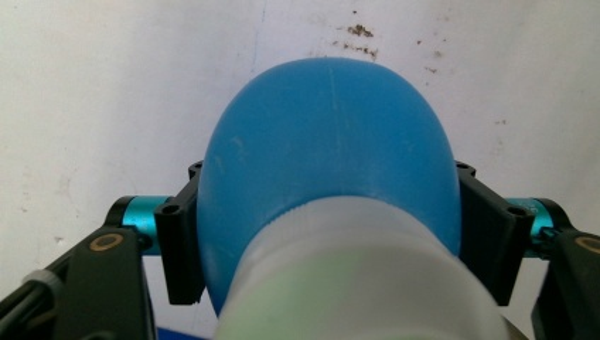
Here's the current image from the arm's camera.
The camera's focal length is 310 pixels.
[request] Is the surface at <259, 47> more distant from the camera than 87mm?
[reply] yes
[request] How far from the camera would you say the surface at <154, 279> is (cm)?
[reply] 24.6cm
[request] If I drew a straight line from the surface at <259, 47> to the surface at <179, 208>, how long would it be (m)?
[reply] 0.144m
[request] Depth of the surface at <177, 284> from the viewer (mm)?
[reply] 97mm
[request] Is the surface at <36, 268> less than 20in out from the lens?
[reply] yes
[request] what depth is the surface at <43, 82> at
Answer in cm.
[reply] 20.6cm
